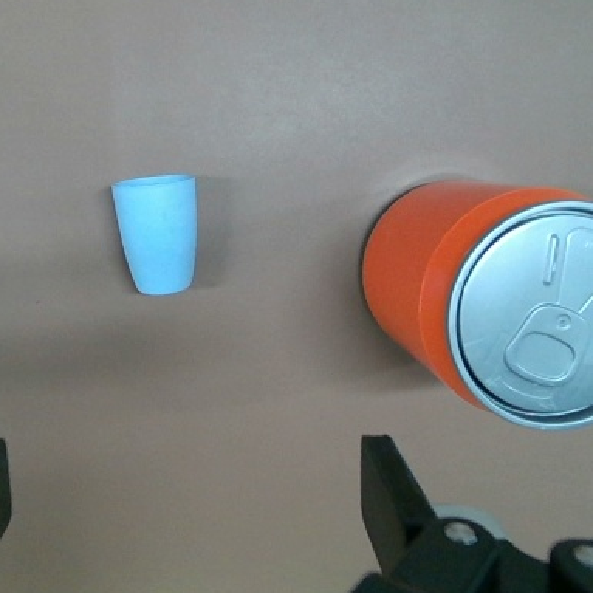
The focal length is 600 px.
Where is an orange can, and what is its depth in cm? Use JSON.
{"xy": [528, 294], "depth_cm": 41.6}
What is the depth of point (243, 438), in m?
0.633
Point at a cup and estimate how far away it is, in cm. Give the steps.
Pixel: (154, 206)
Endpoints: (152, 177), (166, 292)
Apparent size = sqrt((166 - 152)^2 + (292 - 177)^2) = 116 px
Actual size: about 11.2 cm
Depth = focal length * actual size / apparent size = 600 * 11.2 / 116 = 57.9 cm
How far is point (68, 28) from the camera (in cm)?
58.1
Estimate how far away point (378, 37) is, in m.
0.590
